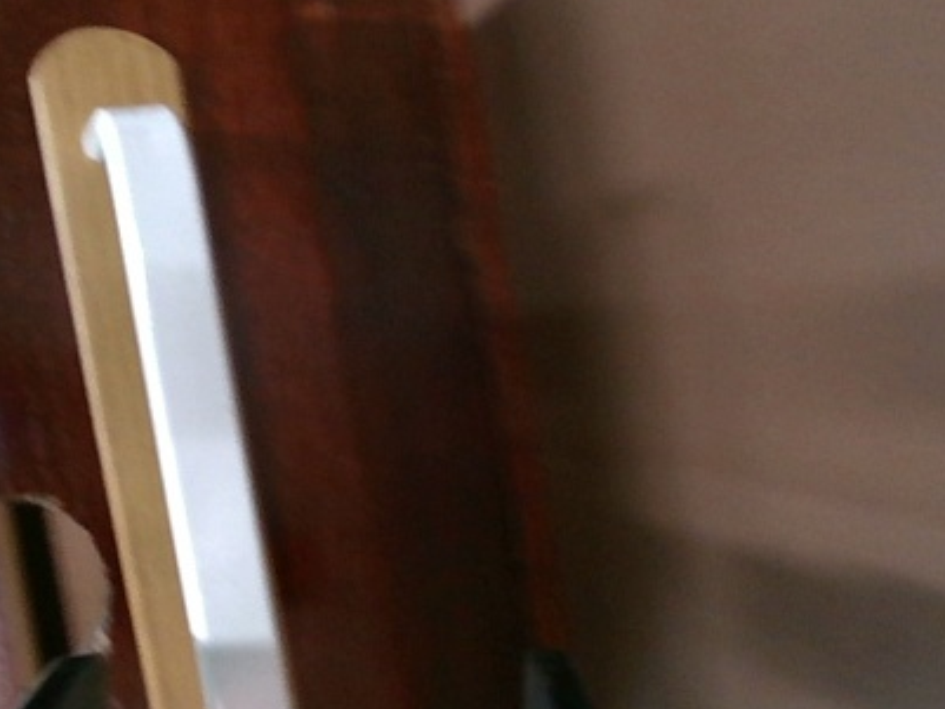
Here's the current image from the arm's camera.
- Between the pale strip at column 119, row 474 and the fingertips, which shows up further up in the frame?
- the pale strip at column 119, row 474
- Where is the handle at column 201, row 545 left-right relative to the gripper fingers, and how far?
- 16 mm to the left
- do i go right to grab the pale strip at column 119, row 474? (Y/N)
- N
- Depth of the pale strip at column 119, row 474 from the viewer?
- 158 mm
